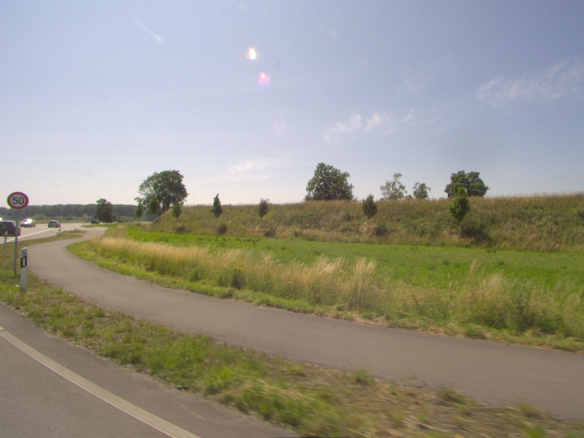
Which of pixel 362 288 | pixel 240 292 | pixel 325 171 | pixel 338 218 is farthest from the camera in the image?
pixel 325 171

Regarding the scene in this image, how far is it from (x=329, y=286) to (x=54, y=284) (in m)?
8.46

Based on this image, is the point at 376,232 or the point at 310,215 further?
the point at 310,215

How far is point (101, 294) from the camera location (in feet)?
32.3

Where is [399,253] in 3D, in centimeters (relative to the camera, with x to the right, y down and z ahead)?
(958, 294, 3131)

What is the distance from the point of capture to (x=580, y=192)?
40.2 meters

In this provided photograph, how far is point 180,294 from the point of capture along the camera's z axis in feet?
32.4

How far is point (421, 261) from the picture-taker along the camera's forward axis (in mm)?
24469

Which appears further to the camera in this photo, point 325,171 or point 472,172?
point 325,171

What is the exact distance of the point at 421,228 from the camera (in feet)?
144

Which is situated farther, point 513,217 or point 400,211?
point 400,211

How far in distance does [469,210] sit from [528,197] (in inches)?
367

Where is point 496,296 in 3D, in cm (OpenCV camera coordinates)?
(411, 150, 697)

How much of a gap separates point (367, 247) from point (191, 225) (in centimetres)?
3991

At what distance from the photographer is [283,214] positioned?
6079 cm

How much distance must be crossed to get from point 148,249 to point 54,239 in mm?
29322

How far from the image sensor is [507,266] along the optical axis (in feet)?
72.2

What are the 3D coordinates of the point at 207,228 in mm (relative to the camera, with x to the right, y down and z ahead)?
(-14876, 1573, 64433)

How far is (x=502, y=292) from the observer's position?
685cm

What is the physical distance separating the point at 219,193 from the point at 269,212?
9671 mm

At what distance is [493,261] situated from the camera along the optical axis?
2573 centimetres

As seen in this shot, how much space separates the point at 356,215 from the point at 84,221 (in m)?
61.9

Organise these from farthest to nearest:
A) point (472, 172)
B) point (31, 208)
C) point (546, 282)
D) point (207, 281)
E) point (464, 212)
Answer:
point (472, 172)
point (464, 212)
point (546, 282)
point (31, 208)
point (207, 281)
